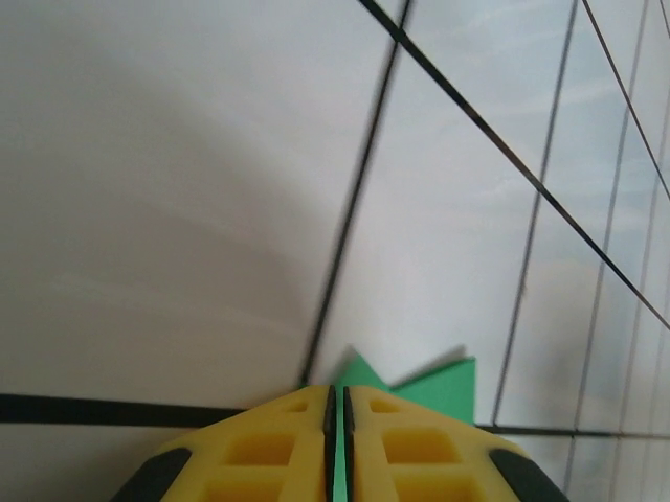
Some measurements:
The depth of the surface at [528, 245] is seven inches.
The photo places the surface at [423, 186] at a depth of five inches.
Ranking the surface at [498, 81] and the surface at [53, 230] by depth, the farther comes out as the surface at [498, 81].
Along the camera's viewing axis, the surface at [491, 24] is five inches out.
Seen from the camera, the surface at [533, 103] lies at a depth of six inches.
